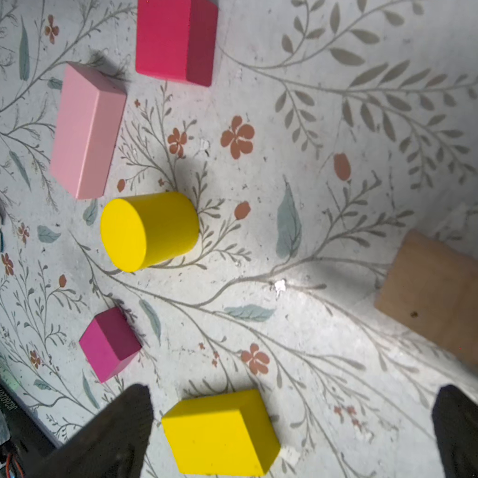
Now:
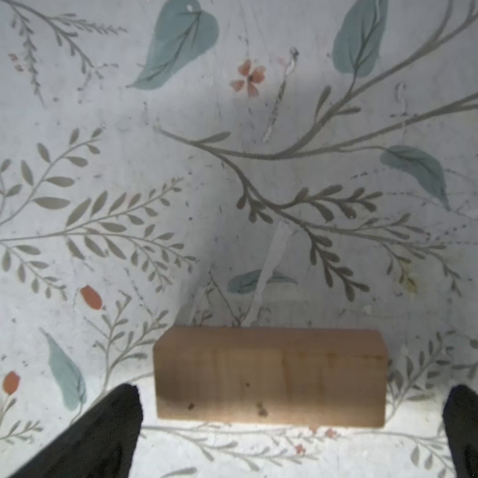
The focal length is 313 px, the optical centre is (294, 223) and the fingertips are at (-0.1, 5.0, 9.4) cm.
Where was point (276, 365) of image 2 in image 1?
out of view
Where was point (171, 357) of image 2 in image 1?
[421, 259]
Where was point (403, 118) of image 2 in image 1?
out of view
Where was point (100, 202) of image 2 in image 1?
[396, 71]
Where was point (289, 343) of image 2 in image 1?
out of view
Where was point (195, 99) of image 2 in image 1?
out of view
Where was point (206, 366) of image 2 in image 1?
[453, 285]
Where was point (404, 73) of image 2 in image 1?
out of view
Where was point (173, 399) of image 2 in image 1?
[398, 298]
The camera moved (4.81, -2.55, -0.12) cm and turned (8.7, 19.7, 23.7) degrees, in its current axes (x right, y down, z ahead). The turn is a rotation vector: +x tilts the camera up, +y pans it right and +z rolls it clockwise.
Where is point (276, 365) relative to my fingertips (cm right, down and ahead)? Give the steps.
Match in image 1: out of view, so can't triangulate
Depth by eye ≈ 10.0 cm
Right of the camera ≈ -0.6 cm
Down from the camera ≈ 4.3 cm
From the fingertips = (right, down, depth) - fingertips = (-0.6, 4.3, 10.0) - (-0.1, 5.0, 9.4) = (-0.5, -0.7, 0.6) cm
Between the fingers? maybe
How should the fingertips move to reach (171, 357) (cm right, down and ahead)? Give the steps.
Match in image 1: (421, 259)
Lens distortion: small
Without the rotation = (421, 259) rotated by (-8.7, -19.7, -23.7) degrees = (324, 272)
Shift in x = 324 - 171 = 153 px
Pixels from centre = 324 - 294 = 30 px
Depth = (focal length * move right - pixels from centre * move ahead) / shift = (313 * 4.81 - 30 * (-0.12)) / 153 = (1505.53 - (-3.6)) / 153 = 1509.13 / 153 = 9.9 cm
Right of the camera ≈ -3.9 cm
Down from the camera ≈ 4.0 cm
From the fingertips = (right, down, depth) - fingertips = (-3.9, 4.0, 9.9) - (-0.1, 5.0, 9.4) = (-3.8, -1.0, 0.5) cm
Between the fingers? maybe
